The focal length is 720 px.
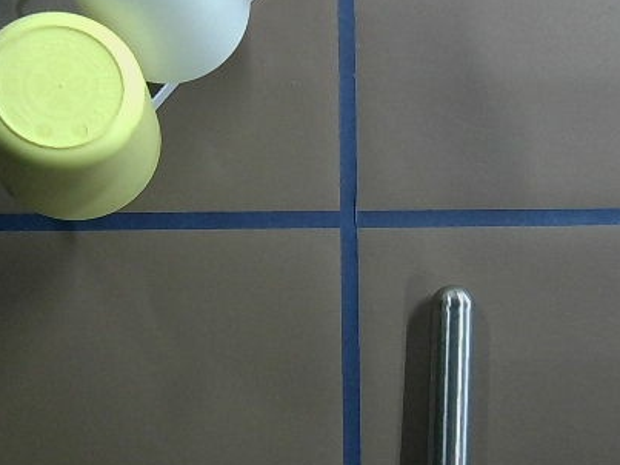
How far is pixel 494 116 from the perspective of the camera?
0.41m

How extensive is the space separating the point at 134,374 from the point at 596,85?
0.31 meters

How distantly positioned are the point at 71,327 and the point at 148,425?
0.227 ft

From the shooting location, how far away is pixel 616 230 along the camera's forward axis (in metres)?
0.41

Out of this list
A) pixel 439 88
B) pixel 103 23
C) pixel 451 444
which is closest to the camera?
pixel 103 23

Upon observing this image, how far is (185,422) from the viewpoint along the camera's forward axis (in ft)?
1.32

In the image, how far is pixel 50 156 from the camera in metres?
0.25

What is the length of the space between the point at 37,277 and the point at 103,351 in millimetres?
55

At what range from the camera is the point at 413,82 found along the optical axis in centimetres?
41.3

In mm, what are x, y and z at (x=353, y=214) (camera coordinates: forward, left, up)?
(410, -25, 10)

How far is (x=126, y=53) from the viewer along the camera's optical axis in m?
0.26

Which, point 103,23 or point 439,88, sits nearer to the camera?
point 103,23

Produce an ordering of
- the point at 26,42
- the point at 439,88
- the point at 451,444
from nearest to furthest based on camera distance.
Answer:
the point at 26,42, the point at 451,444, the point at 439,88

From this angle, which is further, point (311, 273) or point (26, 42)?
point (311, 273)

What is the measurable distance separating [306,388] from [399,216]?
111 millimetres

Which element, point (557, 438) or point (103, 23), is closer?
point (103, 23)

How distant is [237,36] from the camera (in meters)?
0.33

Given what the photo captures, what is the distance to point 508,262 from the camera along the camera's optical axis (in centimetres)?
41.0

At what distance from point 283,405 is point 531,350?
0.476 feet

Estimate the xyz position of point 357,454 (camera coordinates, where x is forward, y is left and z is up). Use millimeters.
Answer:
(404, -27, -125)

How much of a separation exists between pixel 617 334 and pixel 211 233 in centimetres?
24.1

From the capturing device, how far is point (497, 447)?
40.6cm

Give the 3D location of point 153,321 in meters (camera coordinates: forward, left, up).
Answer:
(0.405, 0.087, -0.049)
